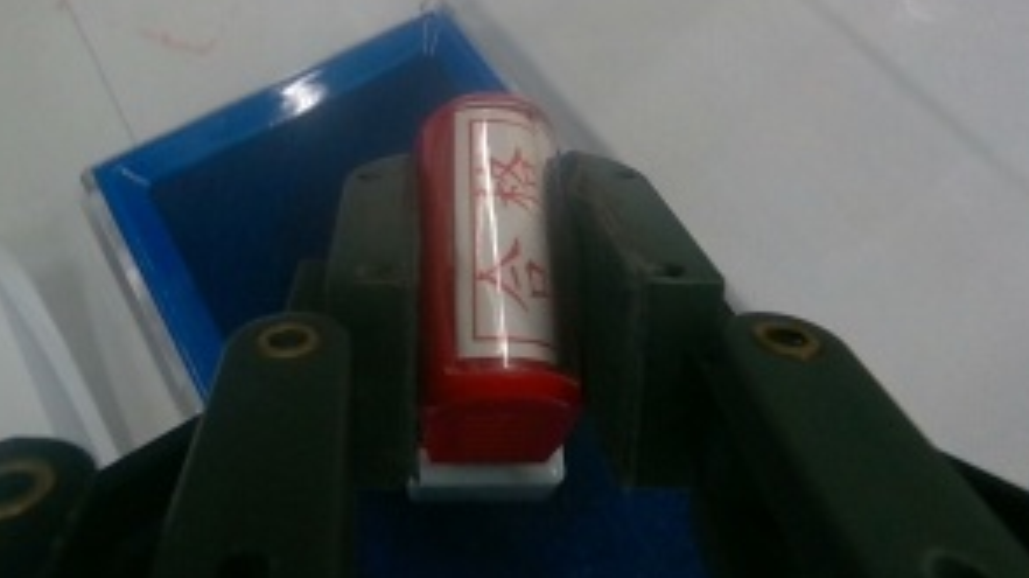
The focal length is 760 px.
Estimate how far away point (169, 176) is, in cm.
15.0
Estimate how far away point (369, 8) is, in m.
0.19
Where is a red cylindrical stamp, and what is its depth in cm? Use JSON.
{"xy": [502, 404], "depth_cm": 8.3}
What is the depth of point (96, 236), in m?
0.16
